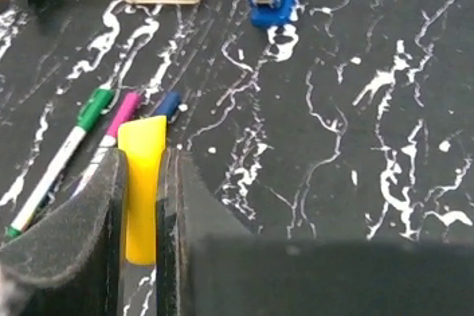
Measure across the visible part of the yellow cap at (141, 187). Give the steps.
Real size ≈ 3.9 cm
Edge pixels: (141, 119), (141, 264)
Apparent size = 264 - 119 = 145 px
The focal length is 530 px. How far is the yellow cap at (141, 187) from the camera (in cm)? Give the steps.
Distance from the camera = focal length × real size / apparent size = 530 × 3.9 / 145 = 14.3 cm
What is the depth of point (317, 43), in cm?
41.2
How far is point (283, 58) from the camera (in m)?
0.415
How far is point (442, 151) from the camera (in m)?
0.332
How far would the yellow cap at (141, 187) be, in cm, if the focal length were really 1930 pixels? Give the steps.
Distance from the camera = focal length × real size / apparent size = 1930 × 3.9 / 145 = 51.9 cm
